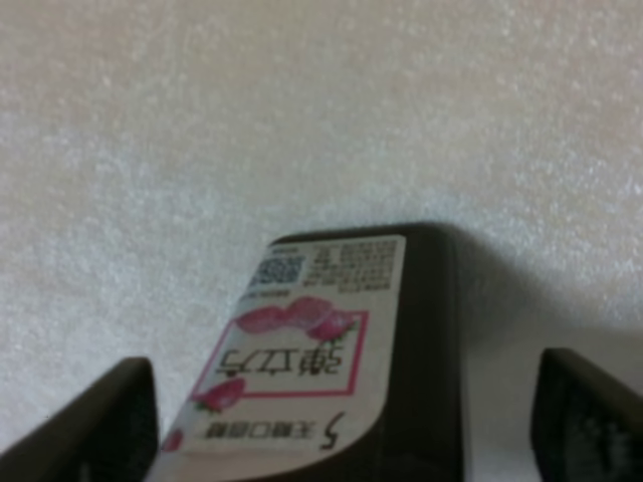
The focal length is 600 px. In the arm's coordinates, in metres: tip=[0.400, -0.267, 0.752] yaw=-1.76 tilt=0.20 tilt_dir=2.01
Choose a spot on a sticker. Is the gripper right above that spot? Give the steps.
Sticker: pixel (291, 387)
Where the gripper would land: (357, 319)
Error right in the picture ~ -0.004 m
Error up in the picture ~ 0.026 m (measured parallel to the ground, though from here the point appears below the landing spot)
Picture right, in the arm's axes = (cos(yaw), sin(yaw)) = (cos(-1.76), sin(-1.76)) = (-0.188, -0.982)
Picture up, in the arm's axes = (-sin(yaw), cos(yaw)) = (0.982, -0.188)
Move = error right * picture right + error up * picture up = -0.004 * (-0.188, -0.982) + 0.026 * (0.982, -0.188) = (0.026, -0.001) m
Goal = tip + move = (0.400, -0.267) + (0.026, -0.001) = (0.426, -0.268) m
Distance to move = sqrt(0.026**2 + (-0.001)**2) = 0.026 m
Lined up (within 0.02 m)? 0.026 >= 0.02, so no
